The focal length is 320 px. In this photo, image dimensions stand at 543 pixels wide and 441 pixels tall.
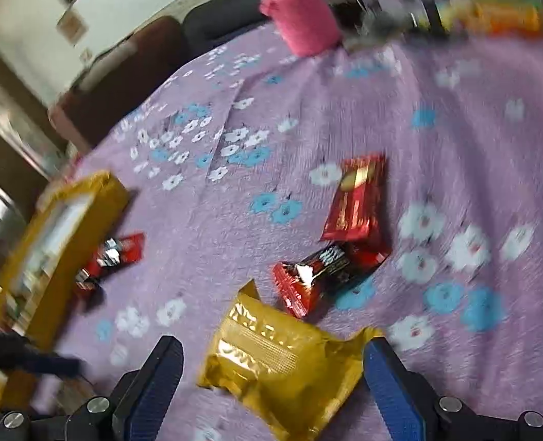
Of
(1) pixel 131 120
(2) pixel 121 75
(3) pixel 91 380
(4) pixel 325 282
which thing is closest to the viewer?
(4) pixel 325 282

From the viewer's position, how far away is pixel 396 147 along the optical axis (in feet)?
0.699

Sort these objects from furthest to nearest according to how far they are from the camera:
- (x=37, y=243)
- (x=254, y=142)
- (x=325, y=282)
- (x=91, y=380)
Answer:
(x=37, y=243) → (x=254, y=142) → (x=91, y=380) → (x=325, y=282)

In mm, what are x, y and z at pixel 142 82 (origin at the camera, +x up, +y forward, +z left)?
(776, 1523, 694)

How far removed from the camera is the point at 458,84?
0.226 metres

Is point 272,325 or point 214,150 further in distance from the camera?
point 214,150

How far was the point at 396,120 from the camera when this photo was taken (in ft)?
0.761

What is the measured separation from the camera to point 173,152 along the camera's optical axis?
392 millimetres

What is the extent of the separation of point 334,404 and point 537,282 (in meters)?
0.112

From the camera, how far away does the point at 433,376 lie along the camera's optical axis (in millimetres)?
112

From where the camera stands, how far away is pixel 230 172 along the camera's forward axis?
29.1 centimetres

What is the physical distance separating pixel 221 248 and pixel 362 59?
0.897 ft

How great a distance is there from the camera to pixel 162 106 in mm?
569

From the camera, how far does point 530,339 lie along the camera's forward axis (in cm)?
9.6

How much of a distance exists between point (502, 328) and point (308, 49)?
40.8 centimetres

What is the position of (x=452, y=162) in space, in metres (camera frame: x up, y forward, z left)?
(0.039, 0.171, -0.111)

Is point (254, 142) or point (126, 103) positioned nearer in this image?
point (254, 142)

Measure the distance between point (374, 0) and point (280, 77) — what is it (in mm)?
228

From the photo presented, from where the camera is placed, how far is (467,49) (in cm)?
26.0

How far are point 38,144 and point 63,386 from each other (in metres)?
3.473

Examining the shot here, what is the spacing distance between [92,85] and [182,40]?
1.950 feet

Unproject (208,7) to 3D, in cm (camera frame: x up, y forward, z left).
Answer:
(117.1, 142.3, 33.5)

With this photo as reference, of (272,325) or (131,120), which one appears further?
(131,120)
